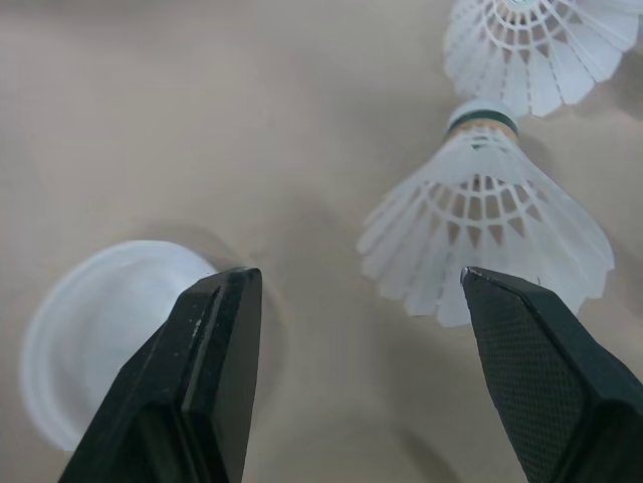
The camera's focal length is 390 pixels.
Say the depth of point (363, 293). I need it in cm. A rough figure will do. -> 12 centimetres
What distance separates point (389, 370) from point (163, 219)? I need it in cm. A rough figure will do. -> 9 centimetres
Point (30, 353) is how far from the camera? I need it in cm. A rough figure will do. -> 12 centimetres
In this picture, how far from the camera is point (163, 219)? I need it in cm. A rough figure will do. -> 14 centimetres
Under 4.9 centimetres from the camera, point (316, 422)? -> no
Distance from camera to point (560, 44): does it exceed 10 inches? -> no
